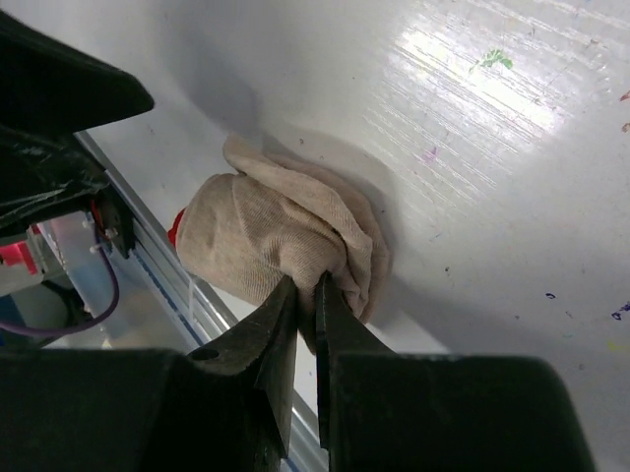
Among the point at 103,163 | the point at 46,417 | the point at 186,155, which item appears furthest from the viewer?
the point at 103,163

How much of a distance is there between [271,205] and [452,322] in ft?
0.252

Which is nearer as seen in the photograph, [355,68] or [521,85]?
[521,85]

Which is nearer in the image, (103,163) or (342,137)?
(342,137)

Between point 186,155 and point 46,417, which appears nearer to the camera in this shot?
point 46,417

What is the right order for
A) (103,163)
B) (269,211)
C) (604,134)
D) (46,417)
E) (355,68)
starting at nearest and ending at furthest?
(46,417), (604,134), (355,68), (269,211), (103,163)

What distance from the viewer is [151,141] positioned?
0.263 meters

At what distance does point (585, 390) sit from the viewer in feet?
0.354

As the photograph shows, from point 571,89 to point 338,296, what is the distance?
78mm

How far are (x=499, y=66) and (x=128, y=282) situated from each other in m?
0.465

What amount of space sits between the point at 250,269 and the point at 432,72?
3.62 inches

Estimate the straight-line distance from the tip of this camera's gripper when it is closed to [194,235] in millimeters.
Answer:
52

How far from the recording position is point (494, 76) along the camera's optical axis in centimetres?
9.5

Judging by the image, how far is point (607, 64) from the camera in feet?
0.258

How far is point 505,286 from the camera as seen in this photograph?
0.373ft

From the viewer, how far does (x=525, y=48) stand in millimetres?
88

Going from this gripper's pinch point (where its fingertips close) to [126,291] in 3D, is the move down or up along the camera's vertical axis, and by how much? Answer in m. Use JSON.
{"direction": "down", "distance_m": 0.053}

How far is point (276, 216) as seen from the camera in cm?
14.3

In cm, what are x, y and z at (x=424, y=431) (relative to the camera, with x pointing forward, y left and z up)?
(3.0, -0.8, -1.5)

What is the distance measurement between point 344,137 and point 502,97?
56 mm

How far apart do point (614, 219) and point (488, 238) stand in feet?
0.102

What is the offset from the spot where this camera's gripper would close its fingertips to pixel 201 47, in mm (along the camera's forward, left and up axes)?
(30, 52, 106)

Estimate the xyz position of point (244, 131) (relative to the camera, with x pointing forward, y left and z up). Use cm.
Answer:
(17.9, 3.6, 4.8)

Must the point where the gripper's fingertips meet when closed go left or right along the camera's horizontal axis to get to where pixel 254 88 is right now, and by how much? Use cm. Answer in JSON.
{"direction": "left", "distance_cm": 2.4}

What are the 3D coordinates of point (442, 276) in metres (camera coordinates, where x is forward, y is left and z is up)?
(0.129, -0.040, -0.014)

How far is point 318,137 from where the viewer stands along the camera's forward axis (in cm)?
14.6

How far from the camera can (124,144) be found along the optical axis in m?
0.304
